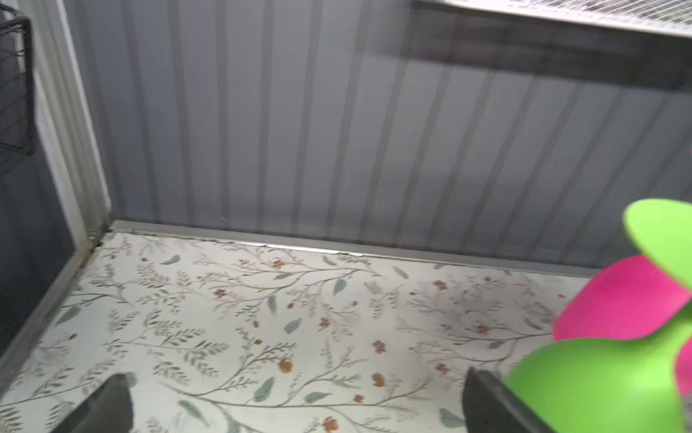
Estimate the real-world distance between the surface at x=75, y=193 and the surface at x=113, y=339. Report lengths in cm. Reply in plain English.
A string stretched from the surface at x=75, y=193 to the surface at x=113, y=339 would measure 23 centimetres.
dist the surface at x=258, y=317 to the surface at x=689, y=16? Report lengths in cm. Reply in plain English.
The Euclidean distance from the surface at x=258, y=317 to the surface at x=689, y=16 measures 52 centimetres.
For this photo, is the surface at x=258, y=317 or the surface at x=68, y=397 closer to the camera? Reply in plain English.
Of the surface at x=258, y=317 and the surface at x=68, y=397, the shallower in depth is the surface at x=68, y=397.
Estimate how far from the lens the surface at x=689, y=16 is. Report lengths in cm. Reply in plain English.
The surface at x=689, y=16 sits 36 centimetres from the camera.
